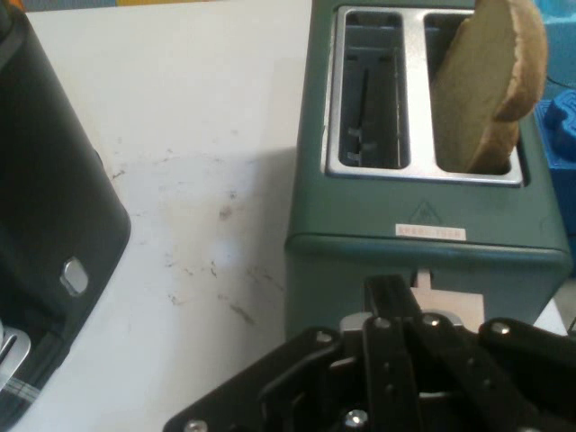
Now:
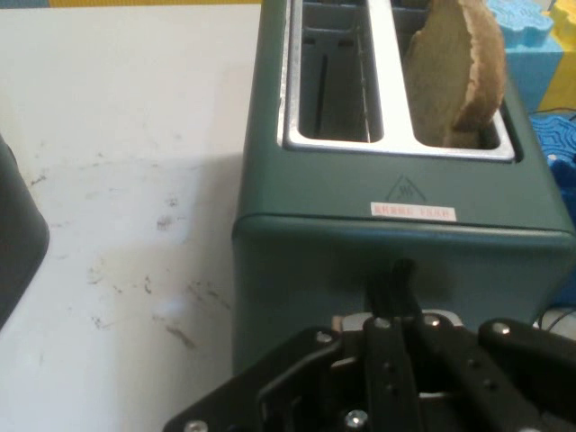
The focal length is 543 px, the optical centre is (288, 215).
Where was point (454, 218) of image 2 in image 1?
[464, 238]
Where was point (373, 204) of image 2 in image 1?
[397, 225]
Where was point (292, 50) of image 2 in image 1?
[336, 80]
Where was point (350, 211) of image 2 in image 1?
[378, 232]
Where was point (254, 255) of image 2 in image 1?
[301, 264]
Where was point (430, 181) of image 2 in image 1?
[447, 204]
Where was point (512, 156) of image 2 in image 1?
[521, 180]
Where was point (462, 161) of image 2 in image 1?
[476, 186]
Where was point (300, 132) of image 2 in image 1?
[339, 159]
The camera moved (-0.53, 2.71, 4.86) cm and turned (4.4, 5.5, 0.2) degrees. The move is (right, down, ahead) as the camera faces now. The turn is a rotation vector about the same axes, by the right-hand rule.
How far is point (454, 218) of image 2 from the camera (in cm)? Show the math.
In image 1: (464, 238)
Lens distortion: small
Without the rotation = (464, 238) rotated by (-4.4, -5.5, -0.2) degrees = (409, 278)
Parallax in y = 278 − 218 = 60 px
Pixels from centre = 278 − 215 = 63 px
Depth = (focal length × move down − pixels from centre × move ahead) ÷ parallax = (543 × 2.71 − 63 × 4.86) ÷ 60 = (1471.53 − 306.18) ÷ 60 = 1165.35 ÷ 60 = 19.4 cm
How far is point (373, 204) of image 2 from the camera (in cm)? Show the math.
In image 1: (397, 225)
Lens distortion: small
Without the rotation = (397, 225) rotated by (-4.4, -5.5, -0.2) degrees = (344, 266)
Parallax in y = 266 − 204 = 62 px
Pixels from centre = 266 − 215 = 51 px
Depth = (focal length × move down − pixels from centre × move ahead) ÷ parallax = (543 × 2.71 − 51 × 4.86) ÷ 62 = (1471.53 − 247.86) ÷ 62 = 1223.67 ÷ 62 = 19.7 cm
